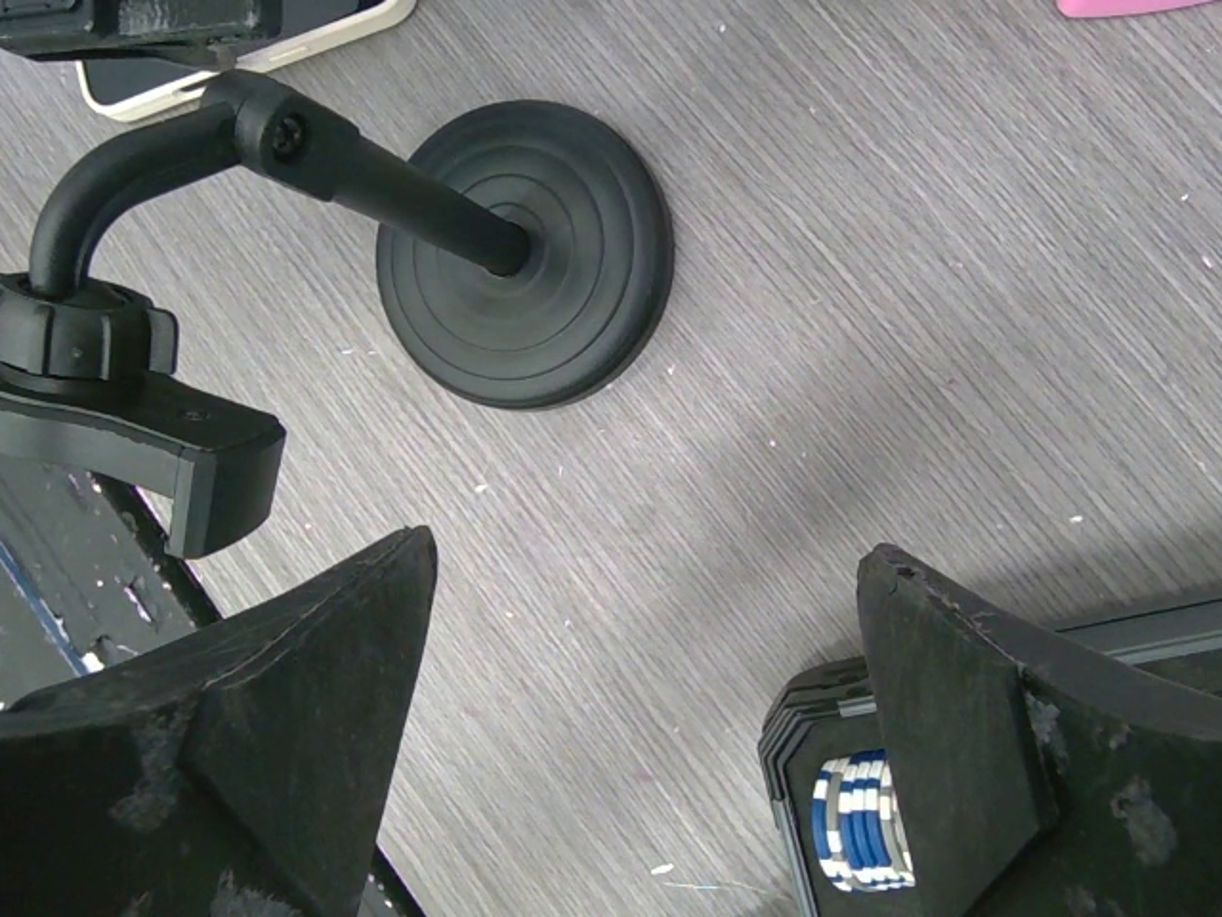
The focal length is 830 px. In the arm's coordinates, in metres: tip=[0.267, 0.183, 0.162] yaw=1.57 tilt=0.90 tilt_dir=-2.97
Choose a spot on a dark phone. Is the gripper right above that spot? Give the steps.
Dark phone: at (121, 77)
Going straight down, the gripper lands at: (736, 508)
Offset right in the picture ~ -0.251 m
Offset up in the picture ~ 0.174 m
Picture right, in the arm's axes = (cos(yaw), sin(yaw)) = (cos(1.57), sin(1.57)) = (0.001, 1.000)
Picture up, in the arm's axes = (-sin(yaw), cos(yaw)) = (-1.000, 0.001)
Move = offset right * picture right + offset up * picture up = -0.251 * (0.001, 1.000) + 0.174 * (-1.000, 0.001) = (-0.174, -0.251) m
New position = tip + move = (0.267, 0.183) + (-0.174, -0.251) = (0.093, -0.068) m
Length of the move = sqrt((-0.174)**2 + (-0.251)**2) = 0.305 m
Lined up (within 0.02 m)? 0.305 >= 0.02, so no
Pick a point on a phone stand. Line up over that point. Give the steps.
Phone stand: at (526, 239)
Going straight down, the gripper lands at: (736, 508)
Offset right in the picture ~ -0.072 m
Offset up in the picture ~ 0.095 m
Picture right, in the arm's axes = (cos(yaw), sin(yaw)) = (cos(1.57), sin(1.57)) = (0.001, 1.000)
Picture up, in the arm's axes = (-sin(yaw), cos(yaw)) = (-1.000, 0.001)
Move = offset right * picture right + offset up * picture up = -0.072 * (0.001, 1.000) + 0.095 * (-1.000, 0.001) = (-0.095, -0.072) m
New position = tip + move = (0.267, 0.183) + (-0.095, -0.072) = (0.172, 0.111) m
Length of the move = sqrt((-0.095)**2 + (-0.072)**2) = 0.119 m
Lined up to begin with (within 0.02 m)? 0.119 >= 0.02, so no
